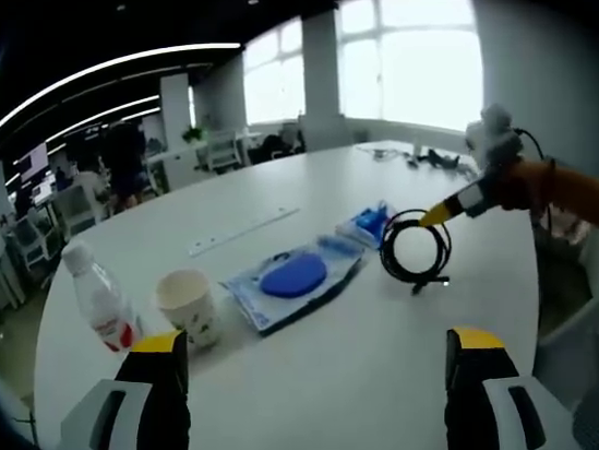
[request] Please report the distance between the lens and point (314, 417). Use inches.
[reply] approx. 6.4 in
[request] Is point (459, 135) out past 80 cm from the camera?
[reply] yes
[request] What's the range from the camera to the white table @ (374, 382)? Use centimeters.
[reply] approx. 18.8 cm
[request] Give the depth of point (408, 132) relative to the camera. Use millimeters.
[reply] approx. 2141 mm
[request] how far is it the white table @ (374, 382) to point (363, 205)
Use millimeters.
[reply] approx. 454 mm
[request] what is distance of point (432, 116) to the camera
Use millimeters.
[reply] approx. 1885 mm
